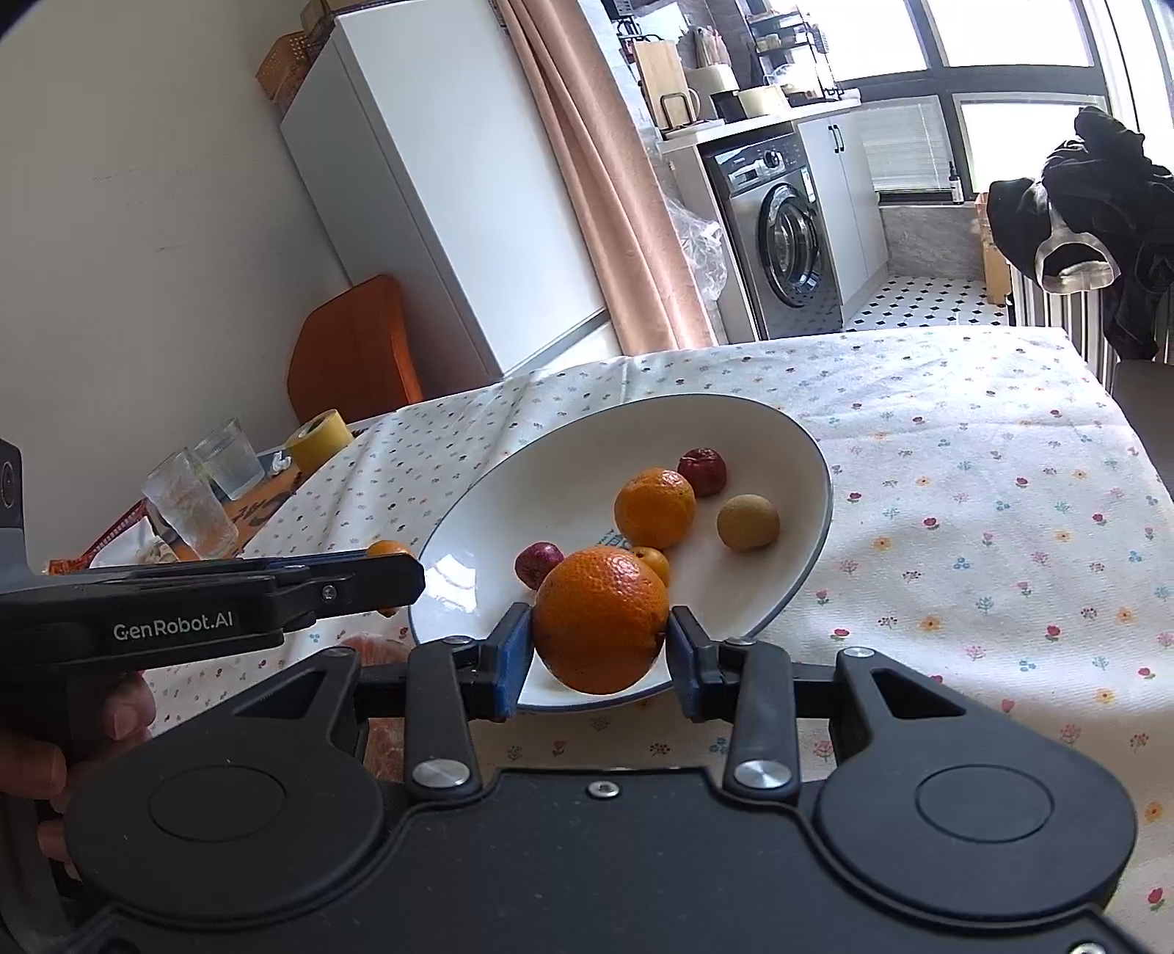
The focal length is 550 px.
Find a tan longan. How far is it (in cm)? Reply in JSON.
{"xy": [748, 521], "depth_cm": 23.5}
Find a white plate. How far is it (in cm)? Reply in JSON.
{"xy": [756, 434], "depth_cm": 27.5}
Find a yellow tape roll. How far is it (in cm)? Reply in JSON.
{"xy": [318, 439], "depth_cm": 57.2}
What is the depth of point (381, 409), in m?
1.163
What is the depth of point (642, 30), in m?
1.278
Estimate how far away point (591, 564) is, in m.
0.135
